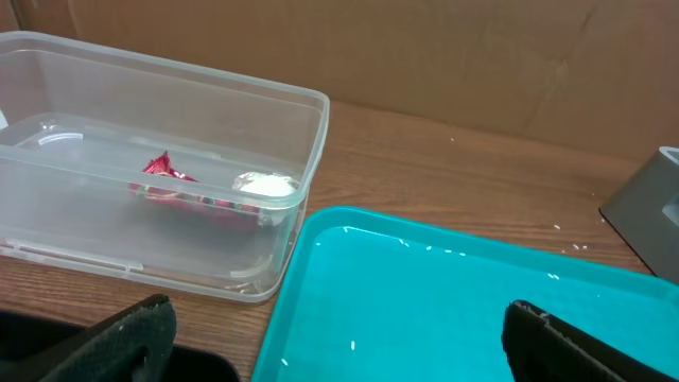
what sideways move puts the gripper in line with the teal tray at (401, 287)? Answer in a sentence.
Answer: To be in line with the teal tray at (401, 287), the fingertips should slide 5.5 cm to the right.
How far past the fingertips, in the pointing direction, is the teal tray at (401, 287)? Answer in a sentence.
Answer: Along the gripper's pointing direction, the teal tray at (401, 287) lies ahead of the fingertips by 16.6 cm.
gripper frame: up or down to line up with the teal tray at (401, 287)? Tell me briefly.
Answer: The gripper should go down.
